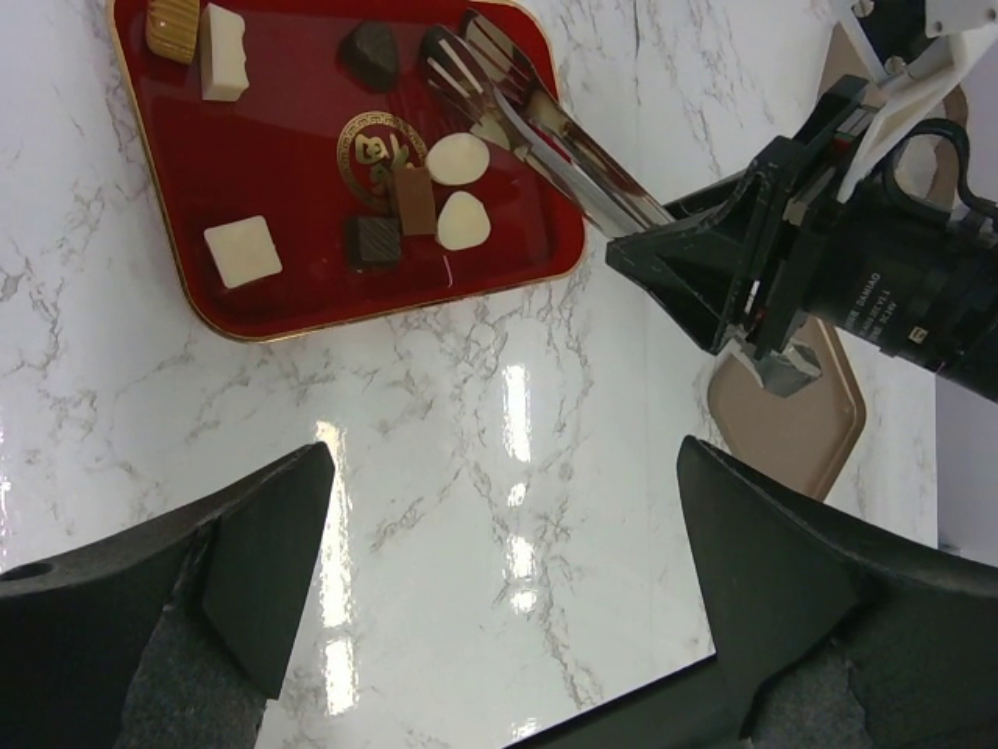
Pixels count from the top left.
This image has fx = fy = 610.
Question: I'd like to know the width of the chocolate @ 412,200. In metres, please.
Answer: Roughly 0.021m.

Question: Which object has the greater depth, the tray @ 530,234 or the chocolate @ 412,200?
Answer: The tray.

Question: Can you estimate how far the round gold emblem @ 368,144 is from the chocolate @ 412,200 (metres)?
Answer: Roughly 0.040m.

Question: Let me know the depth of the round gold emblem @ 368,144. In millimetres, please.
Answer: Roughly 330mm.

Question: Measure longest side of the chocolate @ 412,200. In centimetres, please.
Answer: Roughly 3.9cm.

